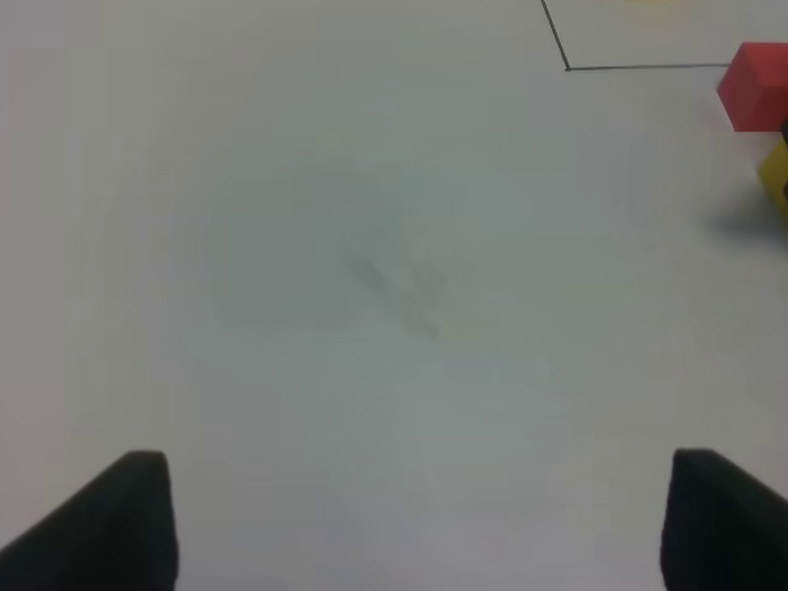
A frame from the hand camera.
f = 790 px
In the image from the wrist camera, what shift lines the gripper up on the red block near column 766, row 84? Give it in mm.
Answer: 193 millimeters right / 6 millimeters up.
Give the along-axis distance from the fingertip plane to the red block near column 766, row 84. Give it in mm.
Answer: 335 millimeters.
